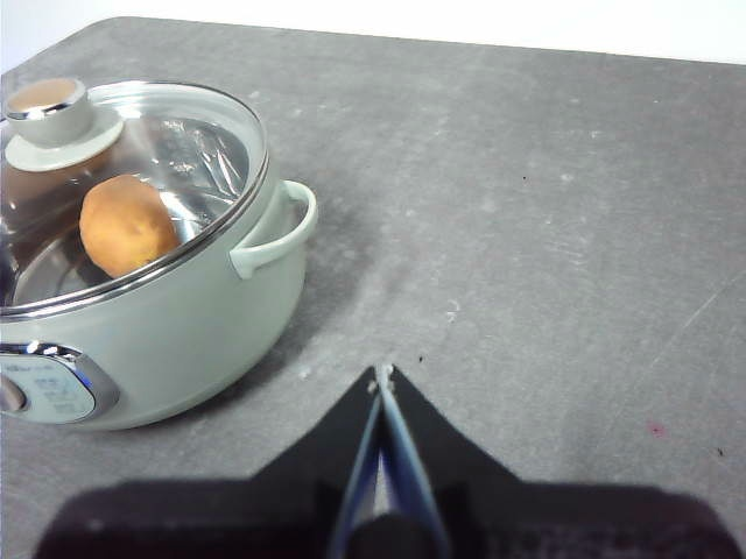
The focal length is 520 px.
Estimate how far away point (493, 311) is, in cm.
41.2
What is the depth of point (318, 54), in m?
0.755
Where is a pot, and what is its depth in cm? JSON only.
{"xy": [101, 352], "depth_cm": 28.9}
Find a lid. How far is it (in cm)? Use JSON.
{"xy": [190, 140], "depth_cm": 41.9}
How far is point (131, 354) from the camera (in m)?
0.298
